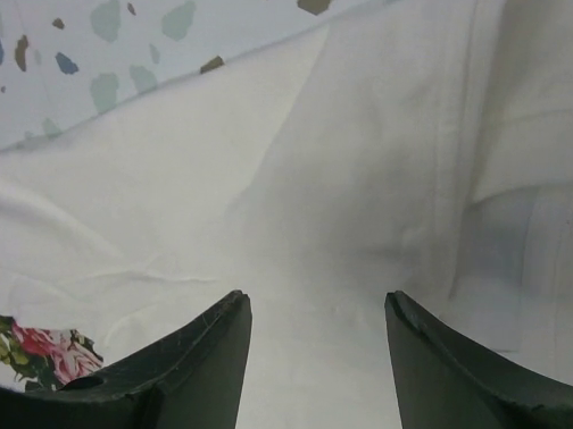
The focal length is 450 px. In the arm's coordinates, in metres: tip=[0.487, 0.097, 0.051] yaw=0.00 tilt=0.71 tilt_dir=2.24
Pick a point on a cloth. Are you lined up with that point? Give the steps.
Cloth: pixel (307, 176)
Going straight down, the gripper lands at: (359, 265)
Error right in the image ~ -0.022 m
Error up in the image ~ 0.034 m
Image right, in the arm's axes = (cos(yaw), sin(yaw)) = (cos(0.00), sin(0.00)) = (1.000, 0.000)
Image up, in the arm's axes = (-sin(yaw), cos(yaw)) = (0.000, 1.000)
Move = error right * image right + error up * image up = -0.022 * (1.000, 0.000) + 0.034 * (0.000, 1.000) = (-0.022, 0.034) m
New position = tip + move = (0.487, 0.097) + (-0.022, 0.034) = (0.465, 0.131) m
Length of the move = sqrt((-0.022)**2 + 0.034**2) = 0.040 m
Lined up (within 0.02 m)? 0.040 >= 0.02, so no
